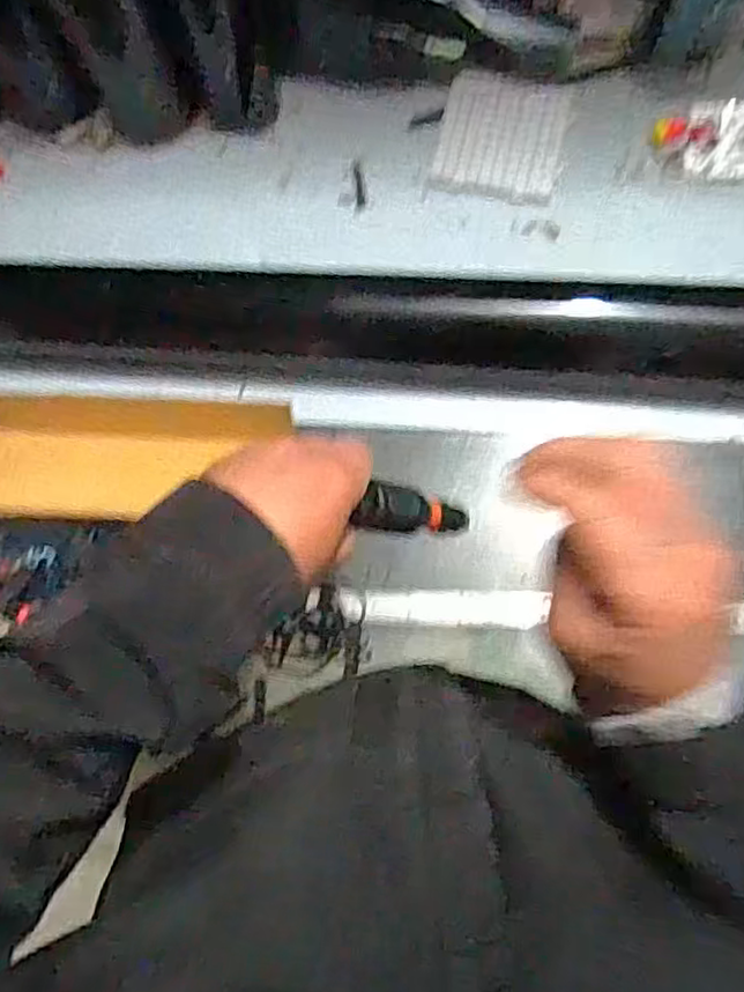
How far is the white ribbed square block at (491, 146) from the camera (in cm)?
88.5
